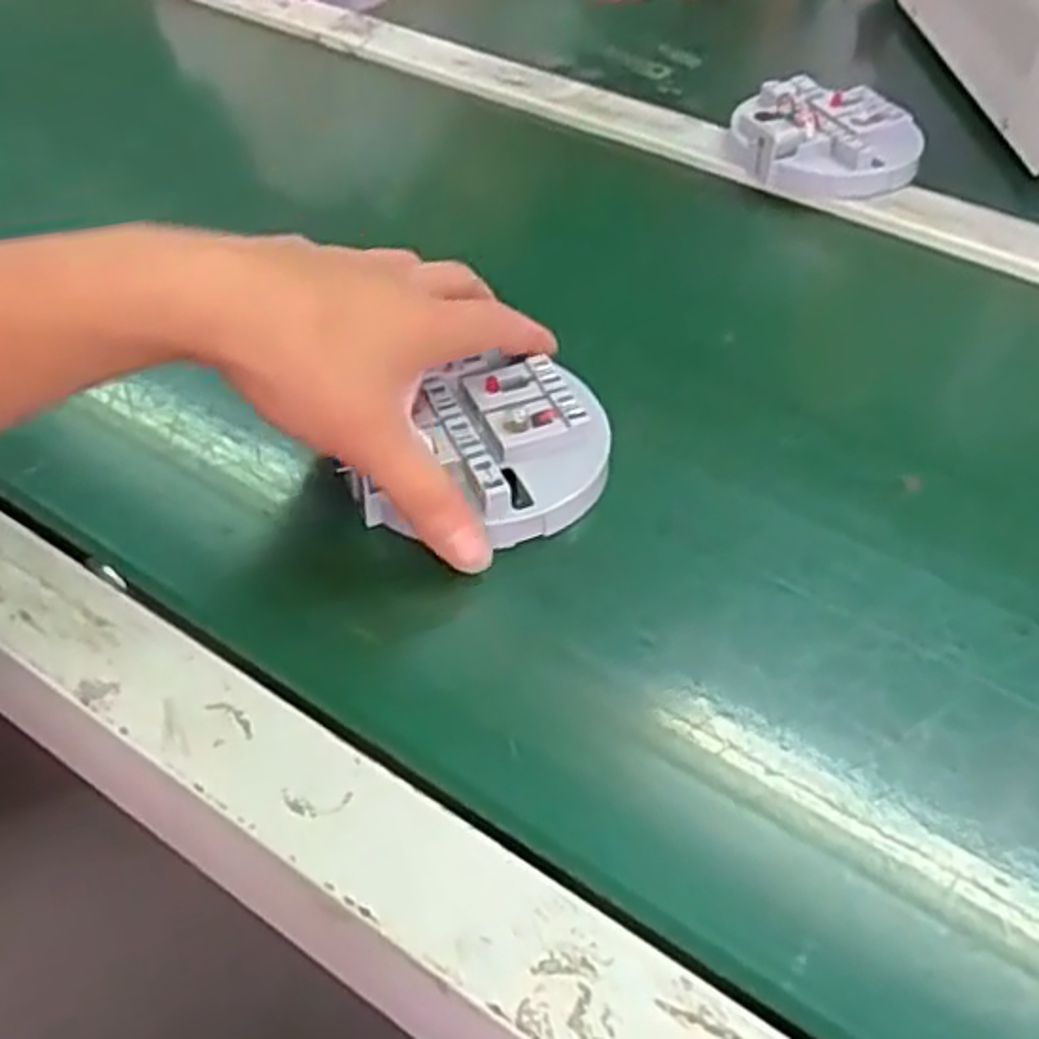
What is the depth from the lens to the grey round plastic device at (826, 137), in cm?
60.2
